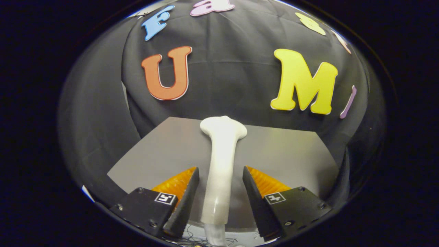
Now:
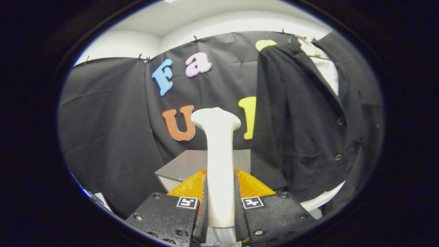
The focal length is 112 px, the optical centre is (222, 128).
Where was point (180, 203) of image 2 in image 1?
on the gripper
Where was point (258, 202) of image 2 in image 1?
on the gripper
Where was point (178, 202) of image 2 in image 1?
on the gripper
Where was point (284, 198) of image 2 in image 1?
on the gripper
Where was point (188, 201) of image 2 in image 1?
on the gripper
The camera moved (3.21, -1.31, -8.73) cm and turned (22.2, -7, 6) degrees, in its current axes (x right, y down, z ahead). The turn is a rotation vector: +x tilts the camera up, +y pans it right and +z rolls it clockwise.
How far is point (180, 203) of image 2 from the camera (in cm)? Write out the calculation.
Same point in image 1: it moves with the camera, so can't triangulate
Depth by eye ≈ 5.4 cm
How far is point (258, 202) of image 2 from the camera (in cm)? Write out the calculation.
Same point in image 1: it moves with the camera, so can't triangulate
Depth by eye ≈ 5.6 cm
